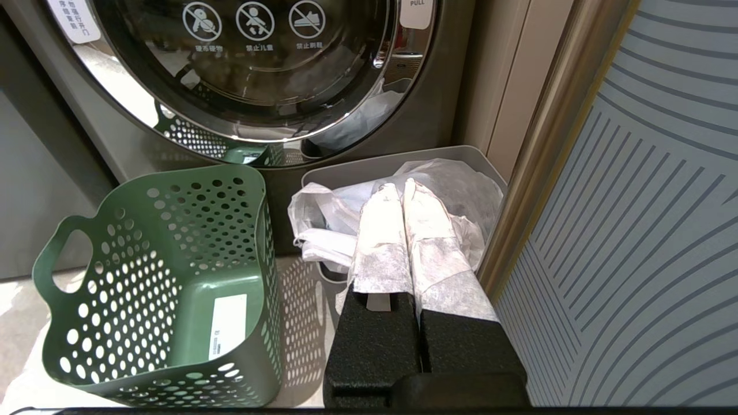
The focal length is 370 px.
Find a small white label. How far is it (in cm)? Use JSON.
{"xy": [229, 307], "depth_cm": 82.2}
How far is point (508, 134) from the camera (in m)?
0.699
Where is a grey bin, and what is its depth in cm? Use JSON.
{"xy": [337, 176], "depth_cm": 71.7}
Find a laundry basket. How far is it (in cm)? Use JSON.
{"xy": [162, 340], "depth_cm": 73.2}
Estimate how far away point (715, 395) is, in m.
0.223
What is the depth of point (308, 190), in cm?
59.4
